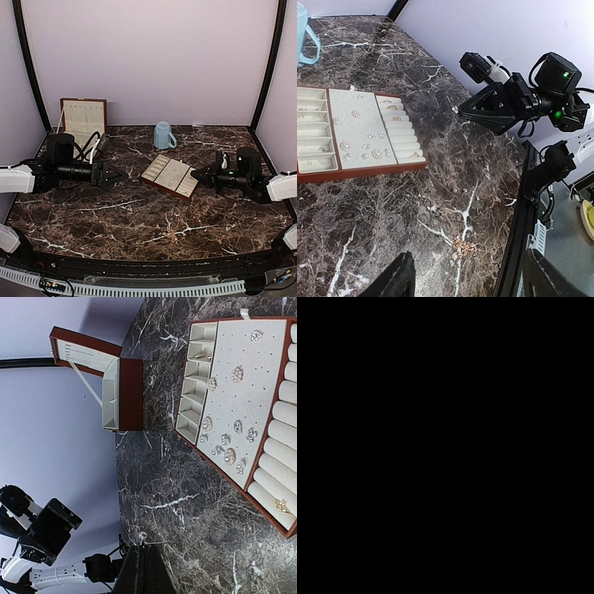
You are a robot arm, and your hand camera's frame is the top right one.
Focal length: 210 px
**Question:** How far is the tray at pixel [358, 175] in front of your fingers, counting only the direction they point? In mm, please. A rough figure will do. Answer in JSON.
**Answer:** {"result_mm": 170}

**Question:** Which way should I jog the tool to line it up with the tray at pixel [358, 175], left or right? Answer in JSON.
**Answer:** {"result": "left"}

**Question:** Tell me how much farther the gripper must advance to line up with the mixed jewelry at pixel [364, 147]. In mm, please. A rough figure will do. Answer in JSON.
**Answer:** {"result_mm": 196}

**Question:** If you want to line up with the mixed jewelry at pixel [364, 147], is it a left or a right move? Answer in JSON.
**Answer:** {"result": "left"}

